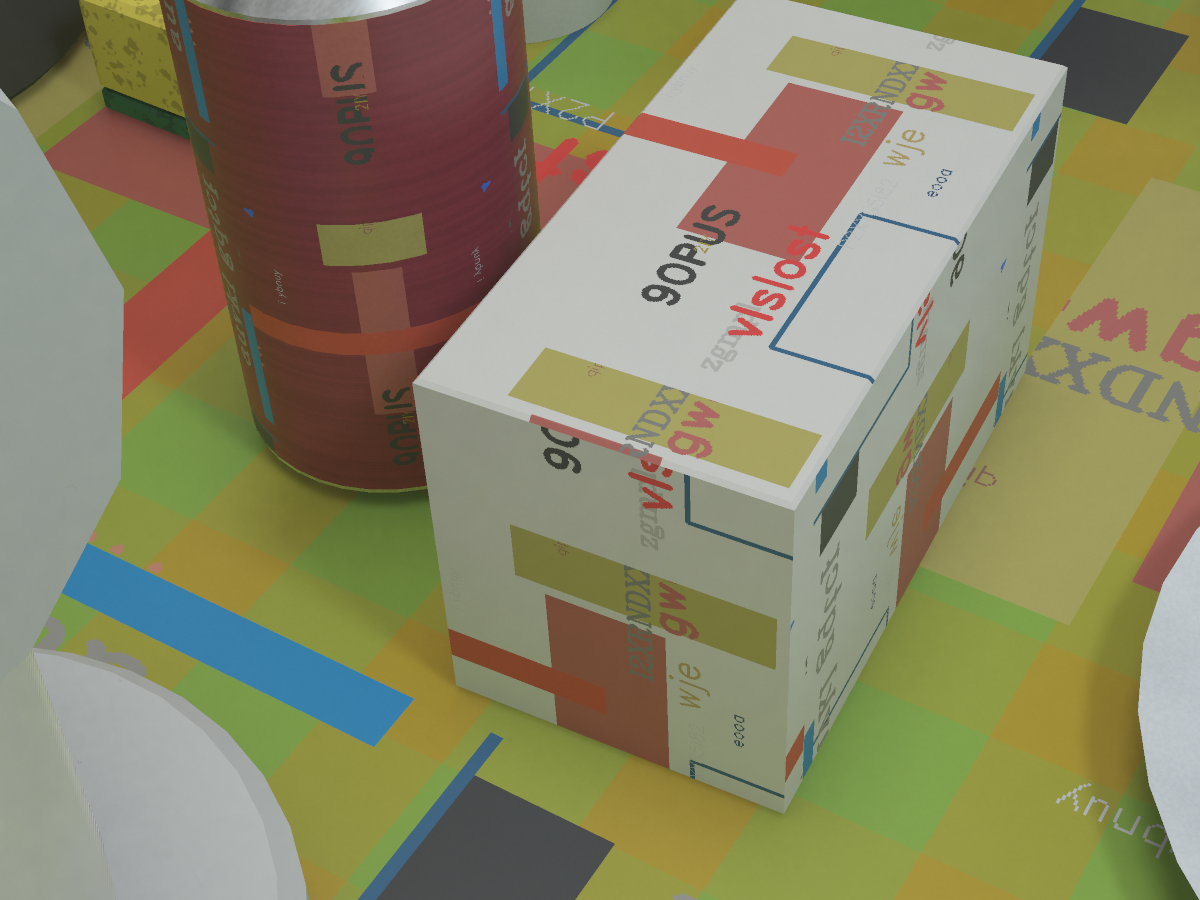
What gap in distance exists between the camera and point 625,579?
34.1 centimetres

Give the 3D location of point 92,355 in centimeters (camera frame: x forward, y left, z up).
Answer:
(19.5, 4.9, 0.9)

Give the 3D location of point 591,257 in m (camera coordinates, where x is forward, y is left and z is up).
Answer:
(0.354, 0.001, 0.034)

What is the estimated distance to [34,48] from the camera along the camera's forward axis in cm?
53.3

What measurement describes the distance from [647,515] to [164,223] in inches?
8.47

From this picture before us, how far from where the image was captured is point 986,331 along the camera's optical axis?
396mm

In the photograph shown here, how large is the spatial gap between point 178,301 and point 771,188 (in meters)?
0.170

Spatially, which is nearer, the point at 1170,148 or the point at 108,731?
the point at 108,731

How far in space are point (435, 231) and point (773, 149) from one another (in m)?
0.064

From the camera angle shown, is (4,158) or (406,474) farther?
(406,474)

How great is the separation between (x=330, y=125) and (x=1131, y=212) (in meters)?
0.215

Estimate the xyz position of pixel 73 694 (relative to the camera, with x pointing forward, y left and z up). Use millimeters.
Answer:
(347, 90, -42)

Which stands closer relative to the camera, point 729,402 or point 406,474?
point 729,402

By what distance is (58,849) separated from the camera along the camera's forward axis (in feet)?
0.929

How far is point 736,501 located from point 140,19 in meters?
0.256

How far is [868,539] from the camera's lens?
0.359 meters

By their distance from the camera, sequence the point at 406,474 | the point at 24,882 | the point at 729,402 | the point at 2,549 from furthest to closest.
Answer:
the point at 406,474
the point at 729,402
the point at 24,882
the point at 2,549

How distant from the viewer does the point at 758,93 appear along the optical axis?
1.269ft

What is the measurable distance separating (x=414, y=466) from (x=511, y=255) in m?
0.050

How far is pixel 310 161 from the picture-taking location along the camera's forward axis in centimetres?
36.3

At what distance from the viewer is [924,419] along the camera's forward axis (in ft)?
1.215

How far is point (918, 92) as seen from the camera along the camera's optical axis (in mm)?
385

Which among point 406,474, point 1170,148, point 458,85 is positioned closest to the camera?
point 458,85
